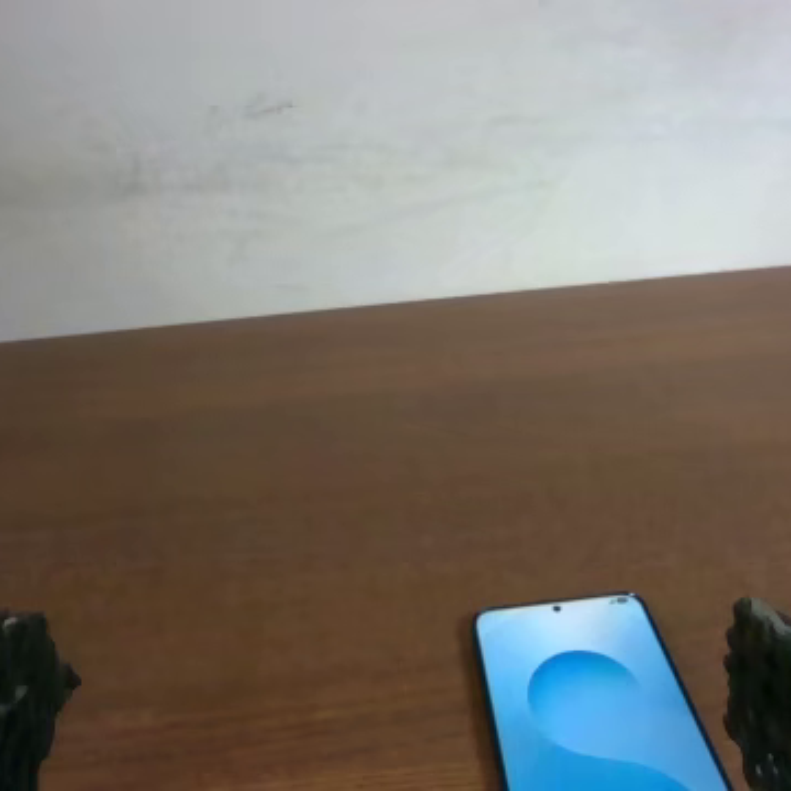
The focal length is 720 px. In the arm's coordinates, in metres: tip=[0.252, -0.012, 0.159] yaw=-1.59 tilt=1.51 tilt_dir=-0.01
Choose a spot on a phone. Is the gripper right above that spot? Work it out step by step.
Phone: at (596, 721)
Where the gripper would land: below the picture
Gap right in the picture: about 0.062 m
Gap up in the picture: about 0.102 m
Picture right, in the arm's axes = (cos(yaw), sin(yaw)) = (cos(-1.59), sin(-1.59)) = (-0.019, -1.000)
Picture up, in the arm's axes = (-sin(yaw), cos(yaw)) = (1.000, -0.019)
Move = gap right * picture right + gap up * picture up = 0.062 * (-0.019, -1.000) + 0.102 * (1.000, -0.019) = (0.101, -0.064) m
Target = tip + move = (0.252, -0.012) + (0.101, -0.064) = (0.353, -0.076) m
Distance to move = sqrt(0.101^2 + (-0.064)^2) = 0.120 m
Lined up (within 0.02 m)? 0.120 >= 0.02, so no
